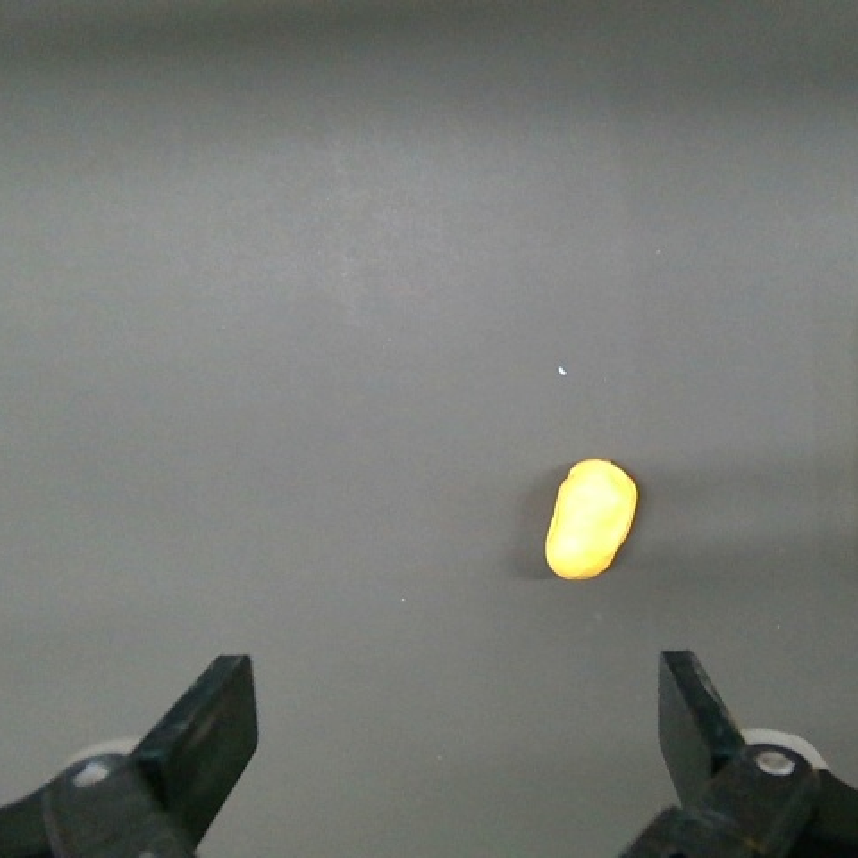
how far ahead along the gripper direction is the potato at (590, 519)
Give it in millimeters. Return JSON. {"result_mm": 334}
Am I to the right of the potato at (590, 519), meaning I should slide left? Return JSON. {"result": false}
